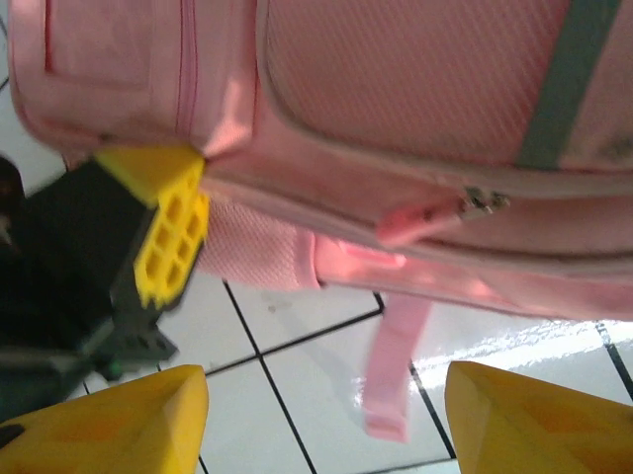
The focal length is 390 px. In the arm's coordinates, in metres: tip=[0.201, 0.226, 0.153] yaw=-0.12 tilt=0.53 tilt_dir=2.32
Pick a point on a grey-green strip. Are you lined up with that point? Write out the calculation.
Grey-green strip: at (589, 19)
Where the gripper would land: (411, 286)
Offset right in the picture ~ 0.058 m
Offset up in the picture ~ 0.091 m
Picture right, in the arm's axes = (cos(yaw), sin(yaw)) = (cos(-0.12), sin(-0.12)) = (0.993, -0.120)
Picture up, in the arm's axes = (-sin(yaw), cos(yaw)) = (0.120, 0.993)
Move = offset right * picture right + offset up * picture up = 0.058 * (0.993, -0.120) + 0.091 * (0.120, 0.993) = (0.069, 0.083) m
Goal = tip + move = (0.201, 0.226) + (0.069, 0.083) = (0.270, 0.309) m
Distance to move = sqrt(0.069**2 + 0.083**2) = 0.108 m
Lined up (within 0.02 m)? 0.108 >= 0.02, so no
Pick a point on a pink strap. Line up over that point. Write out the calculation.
Pink strap: at (407, 311)
Where the gripper would land: (411, 286)
Offset right in the picture ~ -0.010 m
Offset up in the picture ~ -0.026 m
Picture right, in the arm's axes = (cos(yaw), sin(yaw)) = (cos(-0.12), sin(-0.12)) = (0.993, -0.120)
Picture up, in the arm's axes = (-sin(yaw), cos(yaw)) = (0.120, 0.993)
Move = offset right * picture right + offset up * picture up = -0.010 * (0.993, -0.120) + (-0.026) * (0.120, 0.993) = (-0.013, -0.025) m
Goal = tip + move = (0.201, 0.226) + (-0.013, -0.025) = (0.188, 0.201) m
Distance to move = sqrt((-0.013)**2 + (-0.025)**2) = 0.028 m
Lined up to begin with (within 0.02 m)? 0.028 >= 0.02, so no
